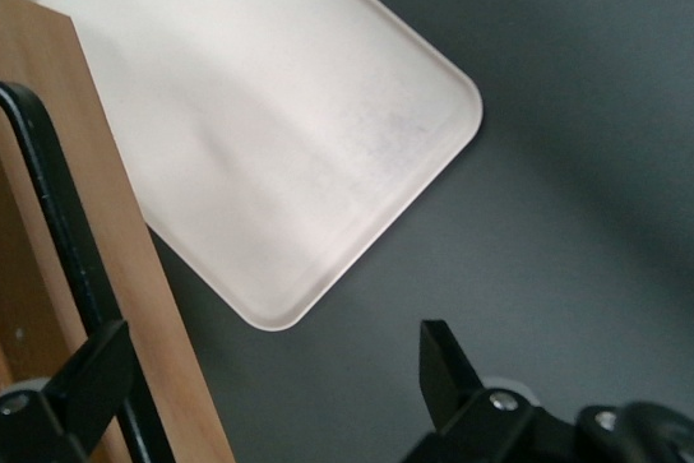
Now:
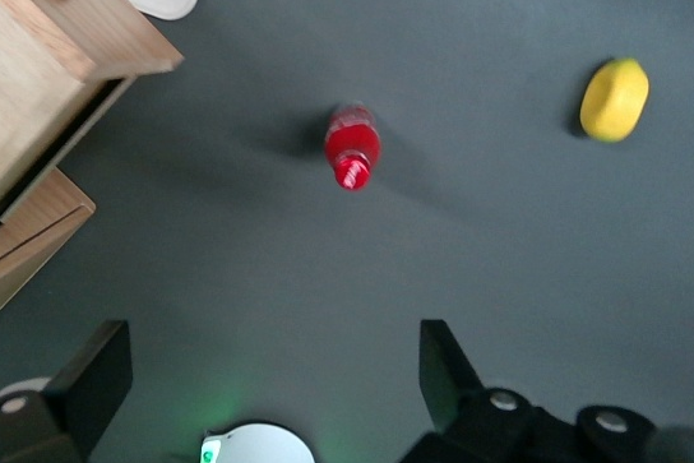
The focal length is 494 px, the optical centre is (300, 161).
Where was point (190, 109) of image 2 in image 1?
[232, 427]
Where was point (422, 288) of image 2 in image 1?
out of view
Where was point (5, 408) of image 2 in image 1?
on the gripper
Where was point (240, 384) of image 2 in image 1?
out of view
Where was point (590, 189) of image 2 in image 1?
out of view
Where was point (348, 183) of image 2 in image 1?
out of view
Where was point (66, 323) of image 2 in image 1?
out of view
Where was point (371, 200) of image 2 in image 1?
out of view
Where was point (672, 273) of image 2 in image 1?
out of view
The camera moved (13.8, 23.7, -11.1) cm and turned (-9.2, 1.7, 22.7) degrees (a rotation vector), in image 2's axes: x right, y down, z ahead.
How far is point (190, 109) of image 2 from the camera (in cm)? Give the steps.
Match in image 1: (232, 427)
Lens distortion: small
With the camera's turn undone = (232, 427) rotated by (9.2, -1.7, -22.7) degrees = (309, 342)
Shift in y = 342 - 109 = 233 px
Pixels from centre = 342 - 161 = 181 px
Depth = (focal length * move down - pixels from centre * move ahead) / shift = (494 * 23.7 - 181 * (-11.1)) / 233 = (11707.8 - (-2009.1)) / 233 = 13716.9 / 233 = 58.9 cm
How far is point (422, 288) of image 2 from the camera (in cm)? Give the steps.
Match in image 1: out of view, so can't triangulate
Depth by eye ~ 61.7 cm
